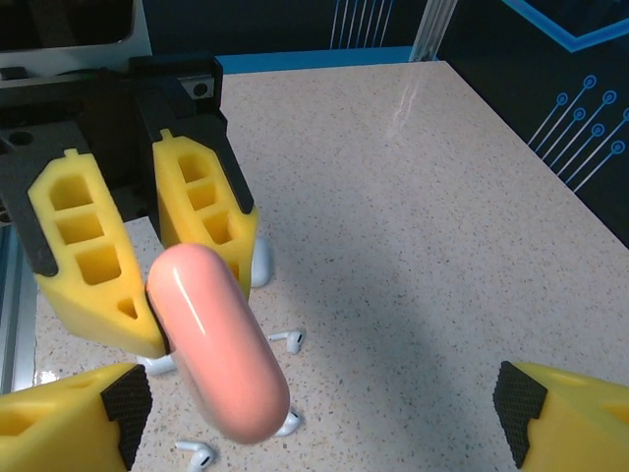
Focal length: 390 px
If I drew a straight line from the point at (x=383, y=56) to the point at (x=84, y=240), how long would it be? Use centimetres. About 78 centimetres.
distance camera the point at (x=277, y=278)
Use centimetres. About 42 centimetres.
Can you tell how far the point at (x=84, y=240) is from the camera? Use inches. About 4 inches.
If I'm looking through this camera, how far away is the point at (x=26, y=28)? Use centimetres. About 12 centimetres.
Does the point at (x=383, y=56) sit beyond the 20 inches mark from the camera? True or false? True.
